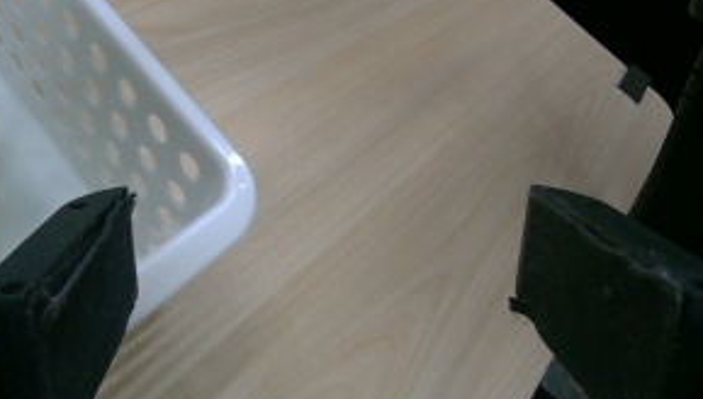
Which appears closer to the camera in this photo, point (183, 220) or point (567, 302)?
point (567, 302)

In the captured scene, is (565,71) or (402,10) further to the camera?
(565,71)

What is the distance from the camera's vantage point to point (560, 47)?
42.2 centimetres

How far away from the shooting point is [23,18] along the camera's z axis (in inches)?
6.56

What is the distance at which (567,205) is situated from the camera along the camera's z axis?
8.3cm

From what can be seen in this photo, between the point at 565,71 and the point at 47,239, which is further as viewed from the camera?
the point at 565,71

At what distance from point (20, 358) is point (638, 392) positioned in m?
0.076

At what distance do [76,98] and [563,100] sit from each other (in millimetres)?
324

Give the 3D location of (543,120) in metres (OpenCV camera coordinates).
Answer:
(0.125, -0.053, 0.362)

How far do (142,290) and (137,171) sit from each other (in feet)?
0.218

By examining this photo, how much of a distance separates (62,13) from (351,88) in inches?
6.78

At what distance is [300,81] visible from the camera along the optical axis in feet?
0.928

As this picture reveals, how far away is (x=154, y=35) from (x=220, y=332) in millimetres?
152

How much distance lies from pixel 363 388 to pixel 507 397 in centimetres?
7.0

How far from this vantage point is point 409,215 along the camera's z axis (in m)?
0.269

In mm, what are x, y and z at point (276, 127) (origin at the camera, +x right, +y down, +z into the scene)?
(-38, -36, 259)

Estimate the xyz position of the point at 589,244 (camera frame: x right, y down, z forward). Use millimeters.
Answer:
(32, 6, 76)

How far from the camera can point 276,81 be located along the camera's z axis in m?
0.274

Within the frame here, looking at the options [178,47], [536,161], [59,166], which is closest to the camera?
[59,166]

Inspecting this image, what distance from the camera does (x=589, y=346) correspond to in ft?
0.266

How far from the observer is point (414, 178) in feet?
0.931

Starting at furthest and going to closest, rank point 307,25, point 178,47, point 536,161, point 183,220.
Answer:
point 536,161 > point 307,25 > point 178,47 > point 183,220

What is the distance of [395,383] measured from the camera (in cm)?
22.0
